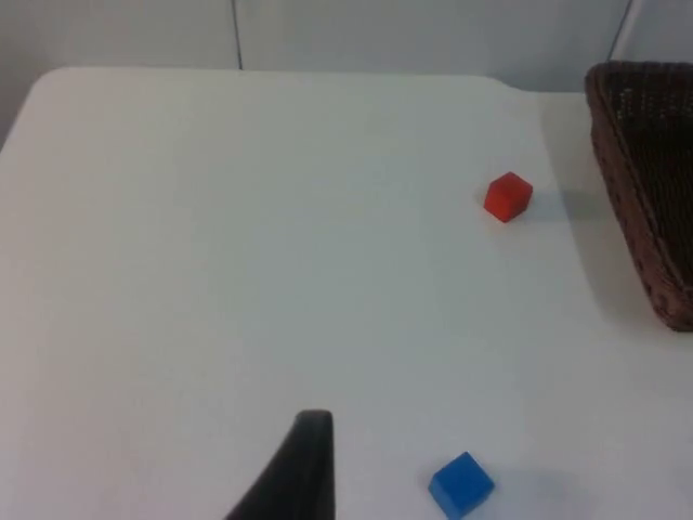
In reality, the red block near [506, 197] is 0.041 metres wide.
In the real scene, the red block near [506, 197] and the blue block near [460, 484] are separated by 0.258 metres, point to point.
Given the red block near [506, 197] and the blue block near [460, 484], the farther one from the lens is the red block.
